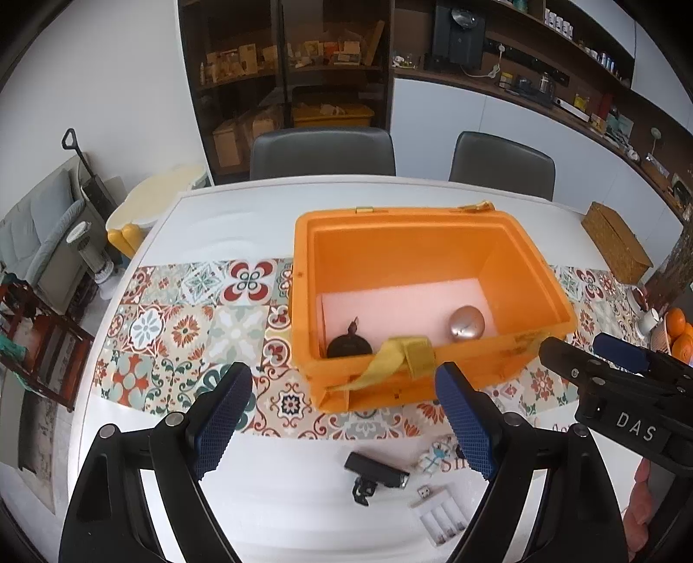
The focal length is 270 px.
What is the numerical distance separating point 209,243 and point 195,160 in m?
1.278

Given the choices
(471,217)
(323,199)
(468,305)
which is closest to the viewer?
(471,217)

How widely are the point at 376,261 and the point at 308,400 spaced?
20.0cm

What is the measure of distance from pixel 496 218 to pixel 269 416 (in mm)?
392

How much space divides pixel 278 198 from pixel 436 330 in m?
0.452

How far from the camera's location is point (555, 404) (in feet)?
0.928

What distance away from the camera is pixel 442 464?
25.5 cm

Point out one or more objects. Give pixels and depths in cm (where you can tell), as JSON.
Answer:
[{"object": "white battery holder", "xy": [442, 517]}, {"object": "patterned tile runner", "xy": [182, 329], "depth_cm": 36.8}, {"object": "white table", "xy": [242, 221], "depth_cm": 52.8}, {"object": "silver oval case", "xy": [467, 321], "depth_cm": 32.9}, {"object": "round black cable reel", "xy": [348, 344]}, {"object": "black bike light", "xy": [376, 470], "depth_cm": 23.5}]

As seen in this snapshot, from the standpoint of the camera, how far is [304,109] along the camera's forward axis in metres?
1.058

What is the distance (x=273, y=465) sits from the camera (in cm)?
25.9

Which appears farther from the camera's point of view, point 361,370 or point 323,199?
point 323,199

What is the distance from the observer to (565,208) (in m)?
0.619

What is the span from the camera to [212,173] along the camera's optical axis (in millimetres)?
1112

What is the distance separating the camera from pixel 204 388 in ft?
1.026

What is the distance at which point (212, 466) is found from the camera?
2.73 inches

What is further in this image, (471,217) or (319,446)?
(471,217)

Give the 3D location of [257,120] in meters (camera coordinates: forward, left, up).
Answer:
(1.015, 0.404, 0.824)

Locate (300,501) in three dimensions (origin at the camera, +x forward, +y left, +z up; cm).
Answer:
(23.3, 4.9, -23.5)
